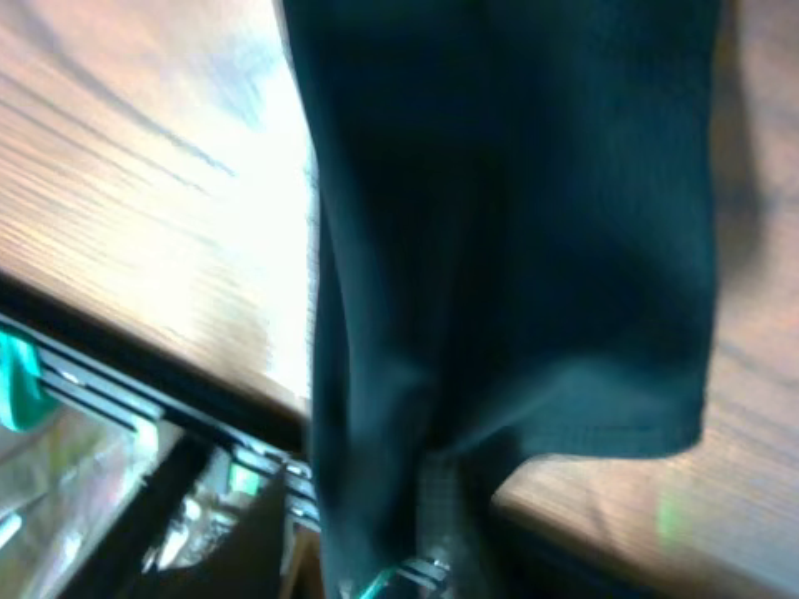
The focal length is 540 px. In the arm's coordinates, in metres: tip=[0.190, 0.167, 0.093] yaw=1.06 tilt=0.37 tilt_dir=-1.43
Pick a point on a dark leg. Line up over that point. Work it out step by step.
Dark leg: pixel (508, 250)
Going straight down, the gripper lands at: (460, 234)
Gap right in the picture: about 0.015 m
Gap up in the picture: about -0.005 m
Picture right, in the arm's axes = (cos(yaw), sin(yaw)) = (cos(1.06), sin(1.06)) = (0.489, 0.872)
Picture up, in the arm's axes = (-sin(yaw), cos(yaw)) = (-0.872, 0.489)
Move = gap right * picture right + gap up * picture up = 0.015 * (0.489, 0.872) + (-0.005) * (-0.872, 0.489) = (0.012, 0.011) m
Target = tip + move = (0.190, 0.167) + (0.012, 0.011) = (0.202, 0.178) m
Length of the move = sqrt(0.012^2 + 0.011^2) = 0.016 m
Lined up before moving (within 0.02 m)? 0.016 < 0.02, so yes
